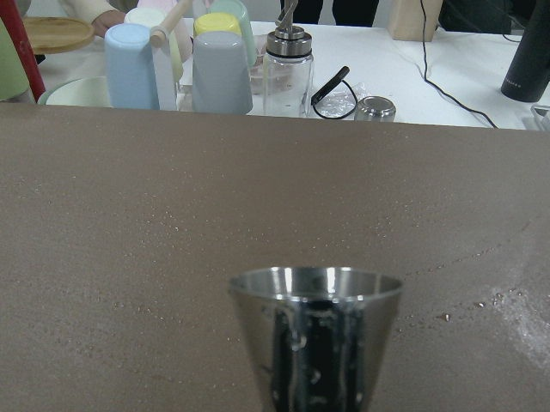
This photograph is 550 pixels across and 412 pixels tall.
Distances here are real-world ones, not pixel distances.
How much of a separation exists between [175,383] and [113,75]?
36.4 cm

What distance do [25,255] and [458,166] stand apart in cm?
36.2

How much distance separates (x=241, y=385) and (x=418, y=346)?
10.4 centimetres

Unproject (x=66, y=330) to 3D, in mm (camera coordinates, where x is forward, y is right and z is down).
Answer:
(231, -121, 71)

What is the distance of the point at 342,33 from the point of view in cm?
95.9

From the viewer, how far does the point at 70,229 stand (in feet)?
0.958

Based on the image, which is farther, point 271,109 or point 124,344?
point 271,109

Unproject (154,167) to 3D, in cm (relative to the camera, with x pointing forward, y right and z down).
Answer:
(35.3, -10.7, -3.6)

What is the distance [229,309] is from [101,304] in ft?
0.258

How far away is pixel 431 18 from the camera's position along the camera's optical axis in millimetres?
897

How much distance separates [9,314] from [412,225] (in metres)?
0.280

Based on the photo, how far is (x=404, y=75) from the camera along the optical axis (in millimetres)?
785

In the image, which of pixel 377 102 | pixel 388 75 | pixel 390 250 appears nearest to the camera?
pixel 390 250

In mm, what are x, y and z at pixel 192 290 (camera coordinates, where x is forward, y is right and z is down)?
(256, -53, 53)

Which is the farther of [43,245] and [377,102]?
[377,102]

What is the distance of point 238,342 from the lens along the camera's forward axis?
230 millimetres

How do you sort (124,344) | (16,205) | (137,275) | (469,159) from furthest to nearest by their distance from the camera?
(469,159)
(16,205)
(137,275)
(124,344)

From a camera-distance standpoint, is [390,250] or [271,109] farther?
[271,109]

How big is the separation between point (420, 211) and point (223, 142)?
0.191 m

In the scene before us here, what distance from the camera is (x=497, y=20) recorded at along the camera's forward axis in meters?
1.046

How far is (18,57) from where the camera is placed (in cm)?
47.7

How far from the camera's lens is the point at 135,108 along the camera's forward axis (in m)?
0.467

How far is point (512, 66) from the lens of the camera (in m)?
0.714
